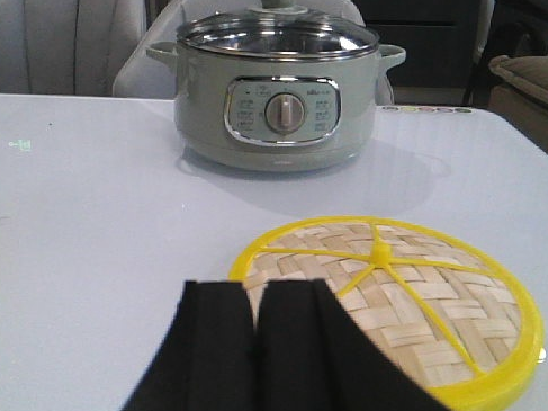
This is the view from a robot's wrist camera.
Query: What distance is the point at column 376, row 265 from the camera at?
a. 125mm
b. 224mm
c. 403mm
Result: c. 403mm
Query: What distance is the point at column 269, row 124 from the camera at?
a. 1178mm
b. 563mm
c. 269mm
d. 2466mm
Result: b. 563mm
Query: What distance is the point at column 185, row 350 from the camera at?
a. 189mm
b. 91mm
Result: b. 91mm
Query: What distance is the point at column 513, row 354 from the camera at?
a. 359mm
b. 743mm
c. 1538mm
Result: a. 359mm
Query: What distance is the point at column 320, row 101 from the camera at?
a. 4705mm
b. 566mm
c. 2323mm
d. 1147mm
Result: b. 566mm
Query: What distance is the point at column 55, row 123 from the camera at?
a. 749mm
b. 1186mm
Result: a. 749mm
